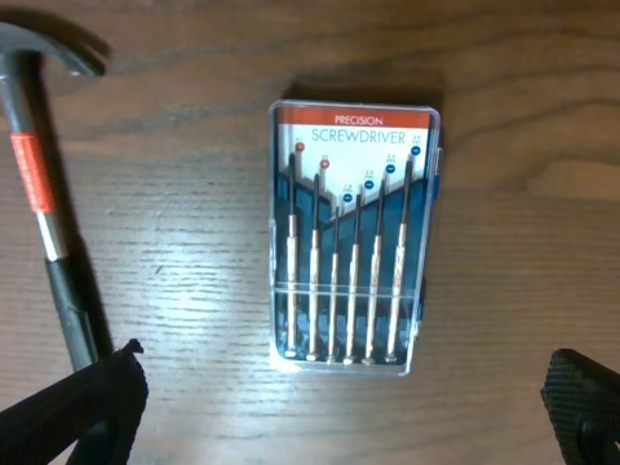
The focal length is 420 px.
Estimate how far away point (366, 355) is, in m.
0.215
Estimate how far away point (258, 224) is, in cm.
20.2
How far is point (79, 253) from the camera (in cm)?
20.9
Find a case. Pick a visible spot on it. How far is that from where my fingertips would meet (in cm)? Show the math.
Where the fingertips would meet: pixel (340, 384), depth ≈ 9.5 cm
Case: pixel (354, 153), depth ≈ 18.6 cm
Ahead = object depth - fingertip depth = 18.6 - 9.5 = 9.1 cm
Right of the fingertips ≈ 0.6 cm
Down from the fingertips ≈ -6.9 cm
Distance = sqrt(ahead^2 + right^2 + down^2) = sqrt(9.1^2 + 0.6^2 + (-6.9)^2) = 11.4 cm
